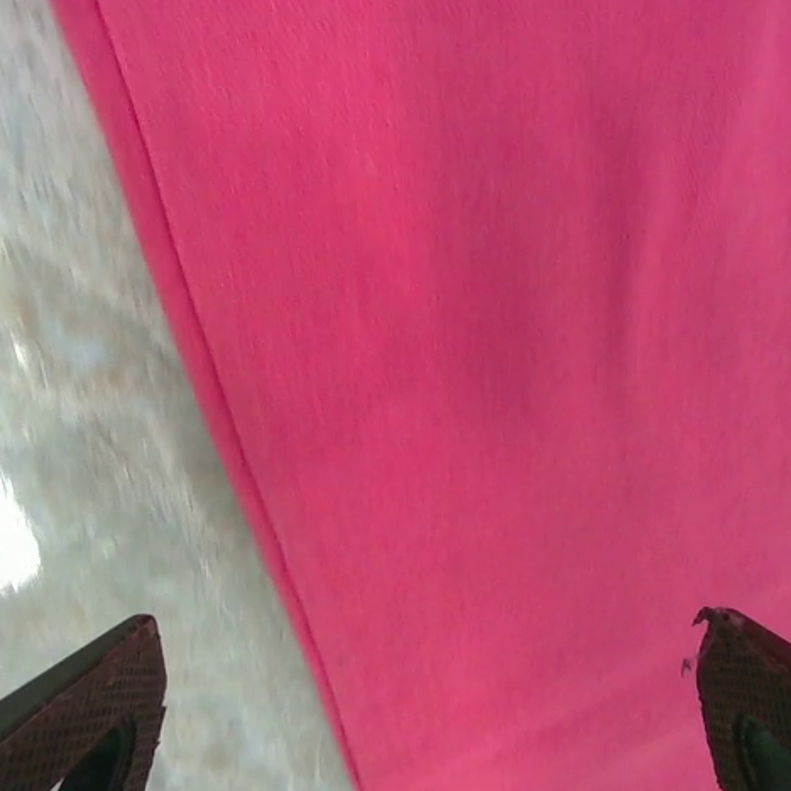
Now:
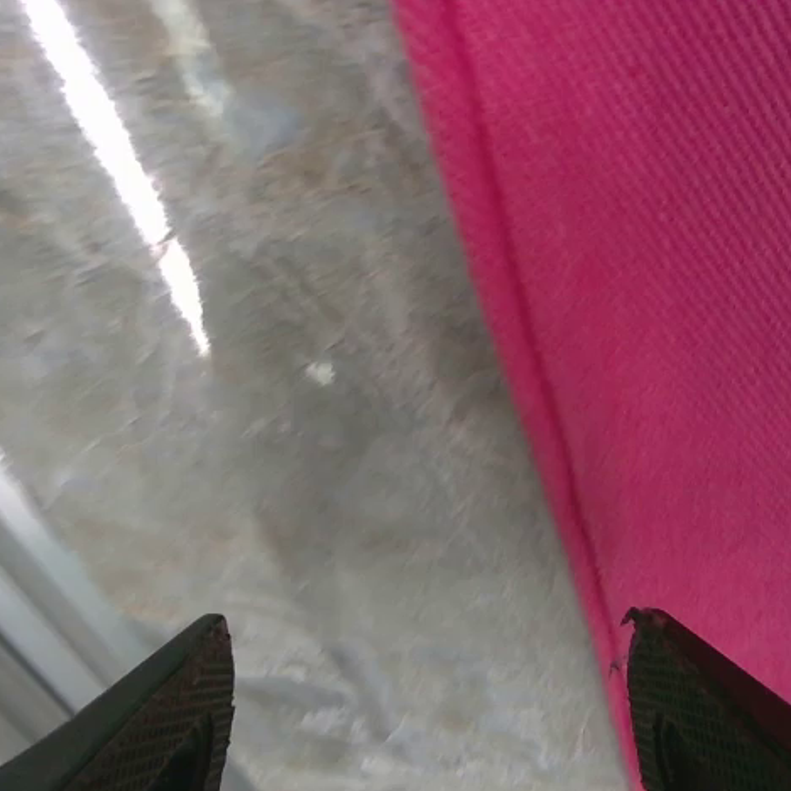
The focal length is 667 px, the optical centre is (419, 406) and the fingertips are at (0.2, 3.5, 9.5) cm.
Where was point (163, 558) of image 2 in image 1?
out of view
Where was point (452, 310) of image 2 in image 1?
[201, 454]
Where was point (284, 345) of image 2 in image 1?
[92, 479]
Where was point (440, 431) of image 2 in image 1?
[198, 531]
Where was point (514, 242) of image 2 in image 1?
[234, 414]
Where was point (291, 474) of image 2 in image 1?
[93, 565]
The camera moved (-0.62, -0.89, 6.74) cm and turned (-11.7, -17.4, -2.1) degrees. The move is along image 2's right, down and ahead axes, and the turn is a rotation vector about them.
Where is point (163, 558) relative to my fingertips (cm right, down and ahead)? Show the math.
Match in image 1: out of view, so can't triangulate
Estimated depth ≈ 11.1 cm
Right of the camera = (x − centre x) × depth / focal length = (163 − 419) × 11.1 / 667 = -4.3 cm
Down from the camera = (y − centre y) × depth / focal length = (558 − 406) × 11.1 / 667 = 2.5 cm
From the fingertips = (right, down, depth) − fingertips = (-4.3, 2.5, 11.1) − (0.2, 3.5, 9.5) = (-4.5, -1.0, 1.6) cm
Between the fingers? no
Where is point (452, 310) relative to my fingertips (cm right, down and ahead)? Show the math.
Match in image 1: (201, 454)
Lens distortion: small
With the camera's turn undone = (201, 454) rotated by (11.7, 17.4, 2.1) degrees = (412, 313)
Disparity in x = 412 − 452 = -40 px
Pixels from centre = 412 − 419 = -7 px
Depth = (focal length × move right − pixels from centre × move ahead) / disparity = (667 × (-0.62) − (-7) × 6.74) / (-40) = (-413.54 − (-47.18)) / (-40) = -366.36 / (-40) = 9.2 cm
Right of the camera = (x − centre x) × depth / focal length = (452 − 419) × 9.2 / 667 = 0.5 cm
Down from the camera = (y − centre y) × depth / focal length = (310 − 406) × 9.2 / 667 = -1.3 cm
From the fingertips = (right, down, depth) − fingertips = (0.5, -1.3, 9.2) − (0.2, 3.5, 9.5) = (0.3, -4.8, -0.3) cm
Between the fingers? no
